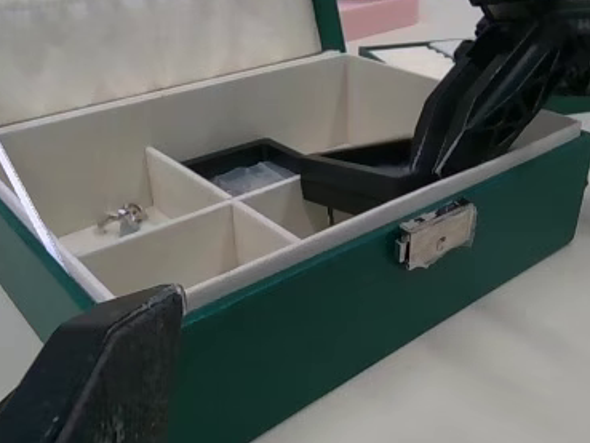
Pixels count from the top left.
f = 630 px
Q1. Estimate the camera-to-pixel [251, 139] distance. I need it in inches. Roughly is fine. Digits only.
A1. 15

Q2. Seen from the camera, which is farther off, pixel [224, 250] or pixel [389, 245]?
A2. pixel [224, 250]

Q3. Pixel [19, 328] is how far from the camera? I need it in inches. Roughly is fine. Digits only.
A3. 10

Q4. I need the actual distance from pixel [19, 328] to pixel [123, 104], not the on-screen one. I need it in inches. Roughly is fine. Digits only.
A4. 5

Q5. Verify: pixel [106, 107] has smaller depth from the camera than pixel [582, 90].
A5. No.

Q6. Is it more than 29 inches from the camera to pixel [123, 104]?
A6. No.

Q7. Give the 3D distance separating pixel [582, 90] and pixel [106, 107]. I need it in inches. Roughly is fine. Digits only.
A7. 9

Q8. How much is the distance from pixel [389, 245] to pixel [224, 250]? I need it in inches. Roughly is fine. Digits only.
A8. 4

